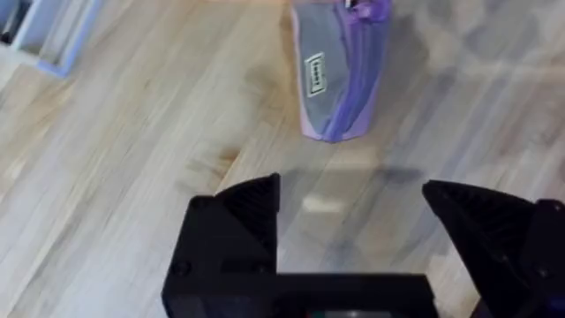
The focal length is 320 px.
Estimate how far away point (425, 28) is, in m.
0.356
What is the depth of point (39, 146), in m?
0.402
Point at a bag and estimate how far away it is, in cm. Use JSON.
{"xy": [340, 27], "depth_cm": 27.8}
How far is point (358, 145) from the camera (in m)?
0.350
